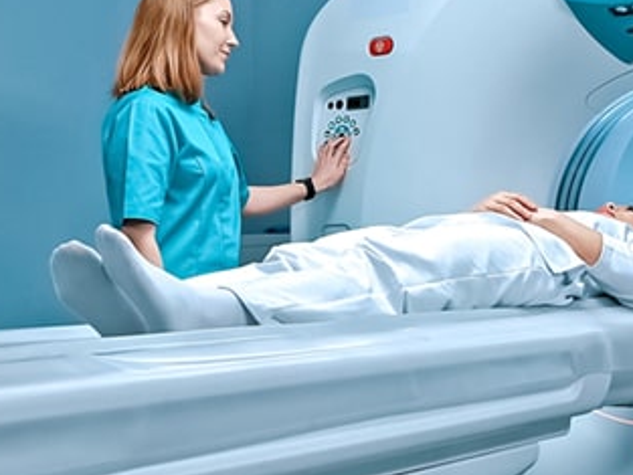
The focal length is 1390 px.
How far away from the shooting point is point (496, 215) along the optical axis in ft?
6.82

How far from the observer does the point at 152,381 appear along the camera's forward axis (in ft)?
3.49

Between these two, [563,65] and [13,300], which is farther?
[13,300]

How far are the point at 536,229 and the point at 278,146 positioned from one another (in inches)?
92.1

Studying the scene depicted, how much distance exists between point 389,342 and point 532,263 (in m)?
0.61

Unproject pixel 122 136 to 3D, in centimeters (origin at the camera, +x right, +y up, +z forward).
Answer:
(-32, 17, 231)

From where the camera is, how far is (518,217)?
2.13m

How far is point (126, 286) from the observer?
1463mm

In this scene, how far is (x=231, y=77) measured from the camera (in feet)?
13.9

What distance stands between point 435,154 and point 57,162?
1.13m

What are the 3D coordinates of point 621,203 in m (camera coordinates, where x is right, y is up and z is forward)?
(0.56, 0.06, 2.60)

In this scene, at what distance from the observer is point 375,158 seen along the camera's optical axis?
250 cm

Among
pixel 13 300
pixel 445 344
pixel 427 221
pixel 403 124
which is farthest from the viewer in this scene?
pixel 13 300

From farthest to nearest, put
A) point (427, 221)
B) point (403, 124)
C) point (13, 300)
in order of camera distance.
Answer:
point (13, 300) → point (403, 124) → point (427, 221)

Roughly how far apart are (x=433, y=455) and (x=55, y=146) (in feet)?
6.44

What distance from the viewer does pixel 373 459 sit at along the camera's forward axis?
132 centimetres

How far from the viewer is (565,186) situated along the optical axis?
2478mm

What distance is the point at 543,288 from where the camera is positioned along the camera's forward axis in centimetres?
193

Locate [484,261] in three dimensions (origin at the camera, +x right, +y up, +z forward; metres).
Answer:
(0.22, -0.03, 1.86)

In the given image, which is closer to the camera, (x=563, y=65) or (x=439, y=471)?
(x=439, y=471)

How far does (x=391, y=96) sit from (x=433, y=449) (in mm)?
1166

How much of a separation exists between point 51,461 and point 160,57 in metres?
1.44
